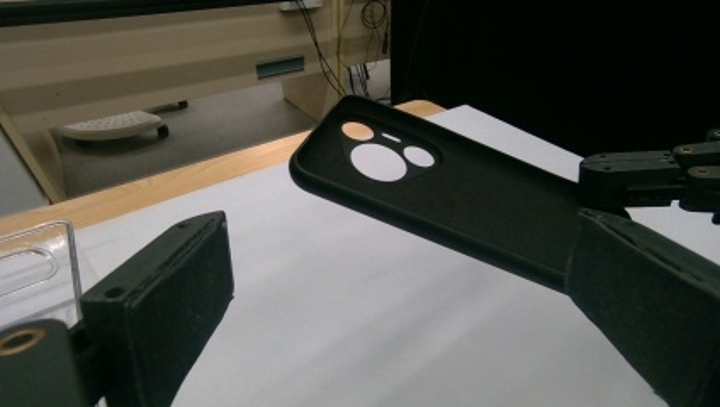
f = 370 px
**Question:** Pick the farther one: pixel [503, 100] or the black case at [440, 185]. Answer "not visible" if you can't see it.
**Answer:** pixel [503, 100]

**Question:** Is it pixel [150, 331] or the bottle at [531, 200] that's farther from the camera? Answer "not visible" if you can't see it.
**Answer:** not visible

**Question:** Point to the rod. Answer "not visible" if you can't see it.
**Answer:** not visible

